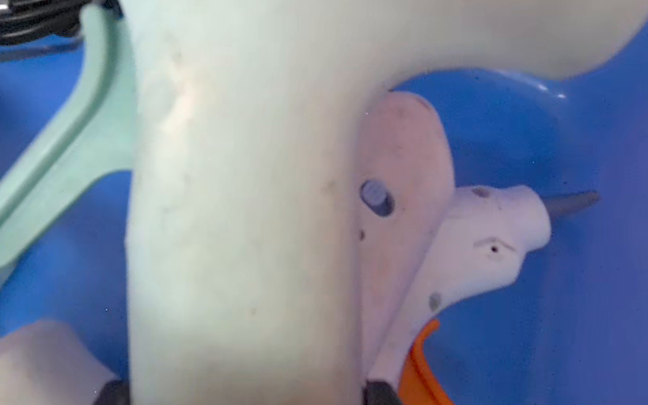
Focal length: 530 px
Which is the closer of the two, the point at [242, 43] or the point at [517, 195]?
The point at [242, 43].

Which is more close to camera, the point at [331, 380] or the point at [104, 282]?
The point at [331, 380].

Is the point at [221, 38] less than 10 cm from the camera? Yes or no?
Yes.

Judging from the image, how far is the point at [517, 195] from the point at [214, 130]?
13.1 cm.

